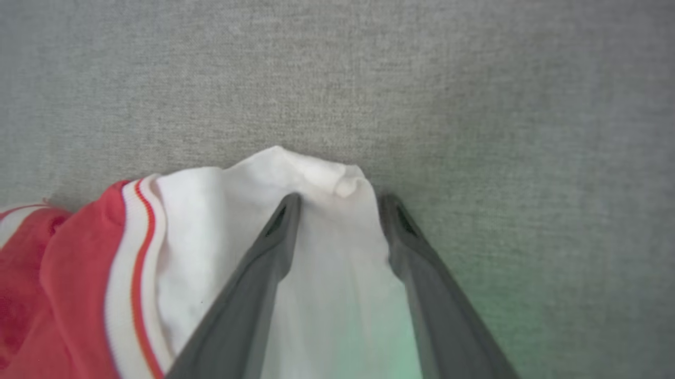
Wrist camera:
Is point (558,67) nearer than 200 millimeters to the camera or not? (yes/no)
Yes.
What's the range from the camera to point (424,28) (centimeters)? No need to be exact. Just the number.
9
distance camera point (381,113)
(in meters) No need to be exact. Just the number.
0.09
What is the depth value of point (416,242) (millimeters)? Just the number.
78
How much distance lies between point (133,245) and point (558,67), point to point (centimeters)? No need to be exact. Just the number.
16
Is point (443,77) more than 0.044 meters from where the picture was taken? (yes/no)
Yes.
